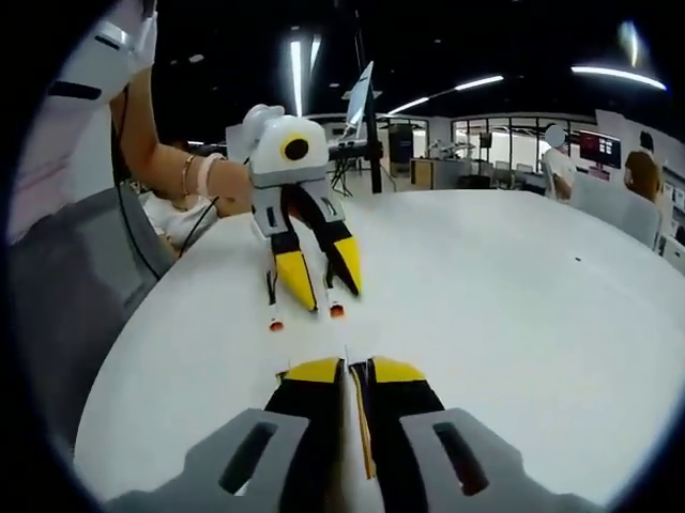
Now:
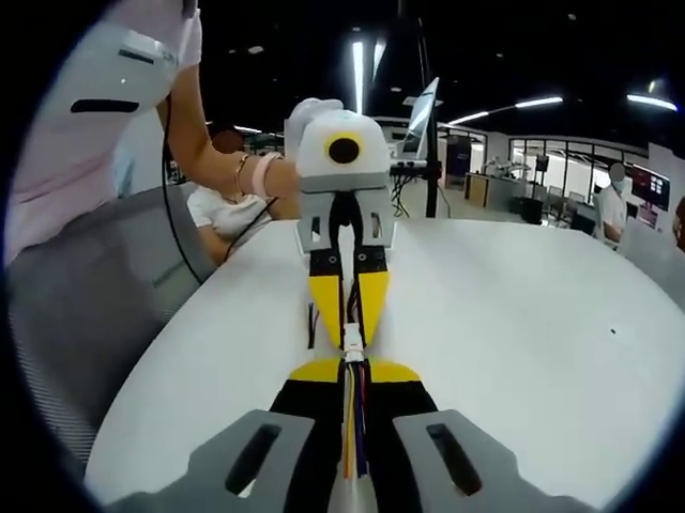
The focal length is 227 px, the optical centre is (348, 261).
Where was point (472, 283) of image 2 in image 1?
[430, 236]
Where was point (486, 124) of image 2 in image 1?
[426, 110]
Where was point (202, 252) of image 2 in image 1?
[159, 249]
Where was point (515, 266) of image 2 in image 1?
[469, 221]
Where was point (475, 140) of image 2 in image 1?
[417, 126]
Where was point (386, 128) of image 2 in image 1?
[327, 125]
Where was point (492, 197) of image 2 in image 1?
[439, 178]
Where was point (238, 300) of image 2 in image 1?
[199, 286]
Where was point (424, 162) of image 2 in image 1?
[364, 141]
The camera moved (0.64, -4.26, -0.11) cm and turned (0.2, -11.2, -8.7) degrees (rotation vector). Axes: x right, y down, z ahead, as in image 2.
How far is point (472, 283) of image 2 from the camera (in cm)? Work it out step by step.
Same point in image 1: (430, 236)
Lens distortion: too large to triangulate
Depth ≈ 28.2 cm
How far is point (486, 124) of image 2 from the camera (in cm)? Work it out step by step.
Same point in image 1: (426, 110)
Lens distortion: too large to triangulate
Depth ≈ 428.7 cm
